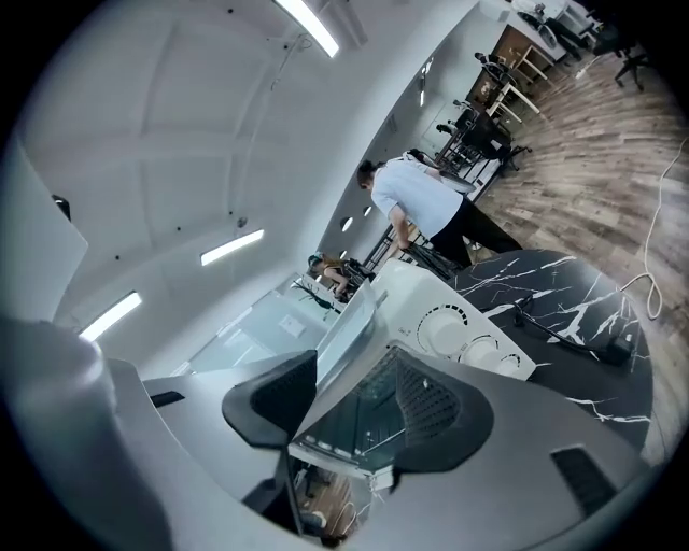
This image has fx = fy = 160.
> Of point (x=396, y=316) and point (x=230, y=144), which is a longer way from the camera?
point (x=230, y=144)
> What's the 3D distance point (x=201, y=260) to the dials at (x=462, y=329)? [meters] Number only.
2.70
